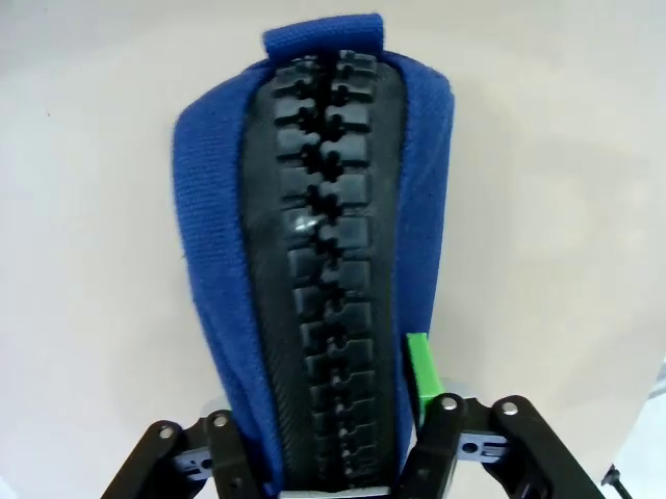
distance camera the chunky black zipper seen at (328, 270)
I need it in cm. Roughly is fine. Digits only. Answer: 7
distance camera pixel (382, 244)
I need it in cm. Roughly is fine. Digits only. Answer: 7
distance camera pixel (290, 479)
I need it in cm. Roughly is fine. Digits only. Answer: 8
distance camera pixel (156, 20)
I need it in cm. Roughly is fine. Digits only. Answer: 13
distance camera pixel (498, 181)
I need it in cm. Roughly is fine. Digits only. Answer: 17
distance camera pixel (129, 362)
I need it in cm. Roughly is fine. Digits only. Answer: 18
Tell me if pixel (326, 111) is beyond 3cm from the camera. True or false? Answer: True.
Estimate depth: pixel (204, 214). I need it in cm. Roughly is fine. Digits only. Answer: 7
